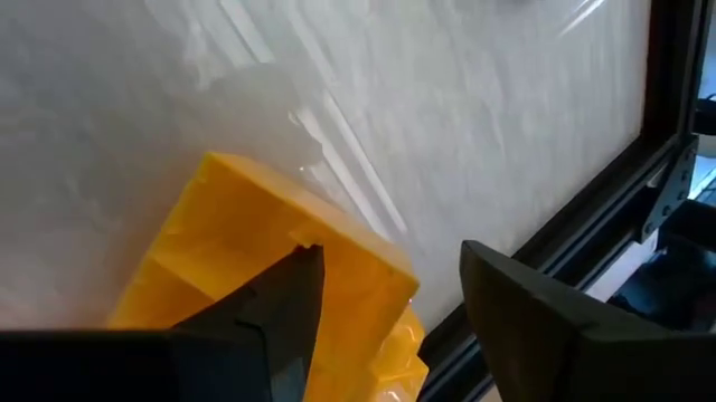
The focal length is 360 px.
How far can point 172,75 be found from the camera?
100mm

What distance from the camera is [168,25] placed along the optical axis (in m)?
0.095

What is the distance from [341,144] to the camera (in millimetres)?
135

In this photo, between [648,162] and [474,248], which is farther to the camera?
[648,162]

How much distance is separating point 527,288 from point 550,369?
15 millimetres

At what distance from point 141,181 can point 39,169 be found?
0.023 metres

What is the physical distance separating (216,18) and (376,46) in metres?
0.053

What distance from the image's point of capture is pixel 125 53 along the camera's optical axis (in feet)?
0.305

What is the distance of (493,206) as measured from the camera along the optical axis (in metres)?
0.193

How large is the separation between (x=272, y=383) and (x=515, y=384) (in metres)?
0.052

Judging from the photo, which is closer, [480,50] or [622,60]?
[480,50]

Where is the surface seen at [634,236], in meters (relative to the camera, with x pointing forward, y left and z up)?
(0.267, -0.206, -0.028)

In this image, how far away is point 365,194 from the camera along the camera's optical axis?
5.86 inches

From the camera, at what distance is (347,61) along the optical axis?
4.86 inches

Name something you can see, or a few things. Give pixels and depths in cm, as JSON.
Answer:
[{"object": "yellow block", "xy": [248, 229], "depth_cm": 9.8}]

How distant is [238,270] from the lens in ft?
0.320

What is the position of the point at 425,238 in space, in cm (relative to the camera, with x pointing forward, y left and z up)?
(17.7, -3.3, -2.0)
